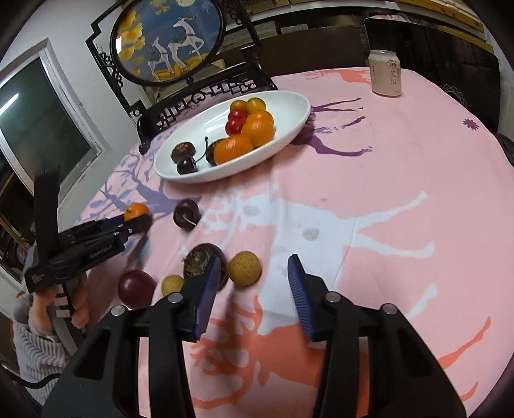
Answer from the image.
In camera depth, does carrying the red plum located at (136, 288) to the pink drink can located at (385, 73) take it farther from the lens or closer to the lens? Answer: farther
Would you say the yellow fruit located at (245, 268) is narrower than 0.4 inches? (Y/N) Answer: N
Considering only the image's vertical axis, to reach the pink drink can located at (385, 73), which way does the yellow fruit located at (245, 268) need to move? Answer: up
Across the image, toward the pink drink can located at (385, 73), which way does the yellow fruit located at (245, 268) need to go? Left or right? Answer: right
